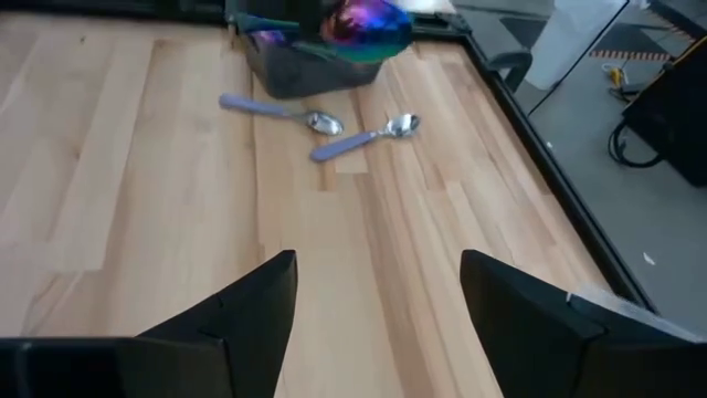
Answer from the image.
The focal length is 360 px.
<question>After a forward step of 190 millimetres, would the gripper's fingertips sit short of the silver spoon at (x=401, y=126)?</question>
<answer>Yes</answer>
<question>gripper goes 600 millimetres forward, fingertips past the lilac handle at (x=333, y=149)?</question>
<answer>Yes</answer>
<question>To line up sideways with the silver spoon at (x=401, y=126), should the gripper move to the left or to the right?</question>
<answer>Right</answer>
